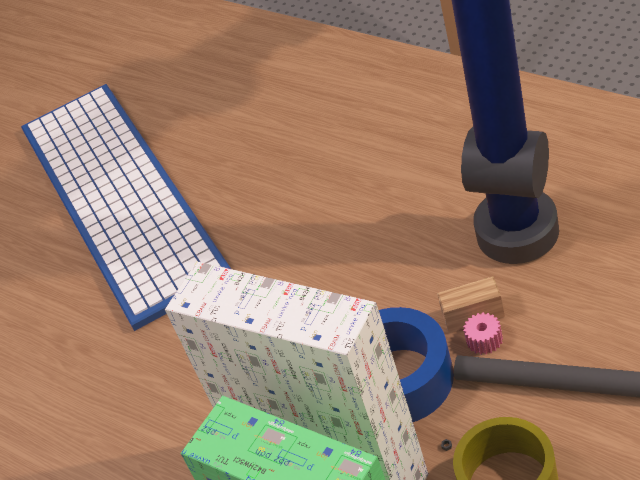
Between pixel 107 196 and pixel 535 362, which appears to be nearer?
pixel 535 362

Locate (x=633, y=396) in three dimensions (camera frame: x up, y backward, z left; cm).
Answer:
(-15.1, -123.9, -30.2)

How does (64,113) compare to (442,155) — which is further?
(64,113)

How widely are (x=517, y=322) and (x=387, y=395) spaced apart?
0.906 ft

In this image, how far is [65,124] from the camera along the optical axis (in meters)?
1.718

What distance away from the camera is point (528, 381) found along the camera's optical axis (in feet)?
4.160

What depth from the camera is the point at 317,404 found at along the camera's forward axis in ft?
3.643

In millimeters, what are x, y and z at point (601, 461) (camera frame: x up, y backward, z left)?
(-208, -1209, -264)

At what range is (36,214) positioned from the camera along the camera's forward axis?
64.32 inches

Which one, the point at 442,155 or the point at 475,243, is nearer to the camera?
the point at 475,243

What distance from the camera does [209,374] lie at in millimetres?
1160

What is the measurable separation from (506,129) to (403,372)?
0.271m

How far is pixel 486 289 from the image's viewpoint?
4.376 ft

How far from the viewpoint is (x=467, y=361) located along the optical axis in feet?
4.237

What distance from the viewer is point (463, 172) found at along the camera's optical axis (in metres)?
1.330

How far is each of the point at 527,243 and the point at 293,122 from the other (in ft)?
1.320

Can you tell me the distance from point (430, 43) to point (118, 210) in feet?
5.765
